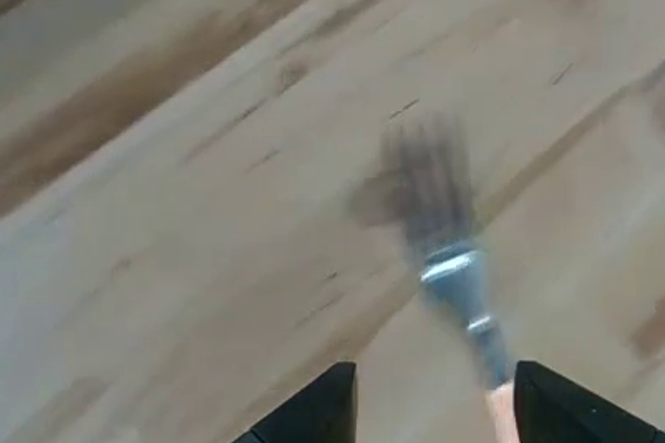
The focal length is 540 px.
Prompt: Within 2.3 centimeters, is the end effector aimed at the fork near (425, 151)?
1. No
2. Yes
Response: 1

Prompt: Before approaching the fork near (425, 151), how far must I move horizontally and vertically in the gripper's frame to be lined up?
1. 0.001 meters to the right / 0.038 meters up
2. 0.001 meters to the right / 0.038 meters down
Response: 1

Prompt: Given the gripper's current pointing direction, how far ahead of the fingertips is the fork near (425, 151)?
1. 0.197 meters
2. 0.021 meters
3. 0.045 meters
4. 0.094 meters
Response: 4

